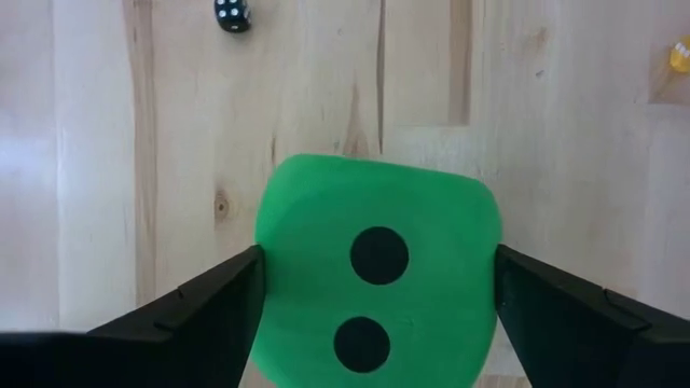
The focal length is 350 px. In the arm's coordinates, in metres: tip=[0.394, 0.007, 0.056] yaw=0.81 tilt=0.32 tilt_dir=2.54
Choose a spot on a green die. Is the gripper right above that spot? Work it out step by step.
Green die: pixel (380, 231)
Where the gripper would land: (380, 257)
Offset right in the image ≈ 0.000 m
Offset up in the image ≈ 0.009 m
Image right, in the arm's axes = (cos(yaw), sin(yaw)) = (cos(0.81), sin(0.81)) = (0.689, 0.724)
Image up, in the arm's axes = (-sin(yaw), cos(yaw)) = (-0.724, 0.689)
Move = offset right · image right + offset up · image up = 0.000 · (0.689, 0.724) + 0.009 · (-0.724, 0.689) = (-0.007, 0.006) m
Goal = tip + move = (0.394, 0.007) + (-0.007, 0.006) = (0.387, 0.013) m
Length of the move = √((-0.007)² + 0.006²) = 0.009 m
Lined up (within 0.02 m)? 0.009 < 0.02, so yes
